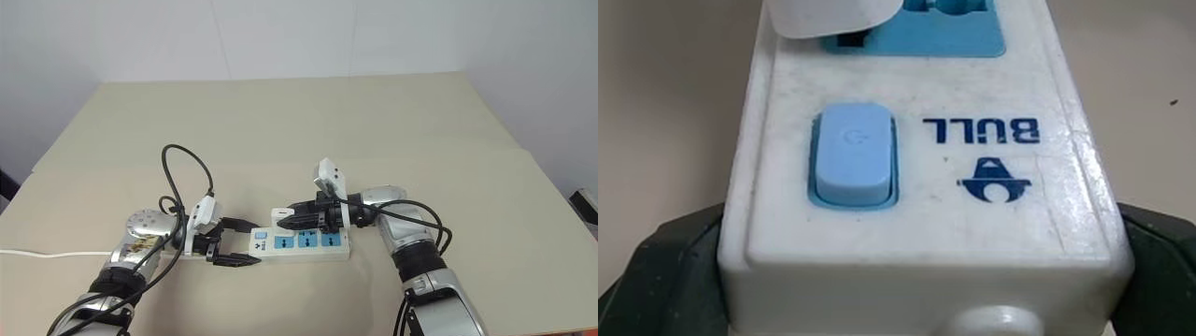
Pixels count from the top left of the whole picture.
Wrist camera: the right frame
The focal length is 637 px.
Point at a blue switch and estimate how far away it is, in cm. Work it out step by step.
Pixel: (852, 153)
Edges: (810, 156), (897, 156)
Size in pixels = 897 − 810 = 87 px
Actual size ≈ 1.2 cm
Distance from the camera = focal length × actual size / size in pixels = 637 × 1.2 / 87 = 8.8 cm
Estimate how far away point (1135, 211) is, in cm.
9.3
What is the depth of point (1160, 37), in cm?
17.1
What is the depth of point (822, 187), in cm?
8.8
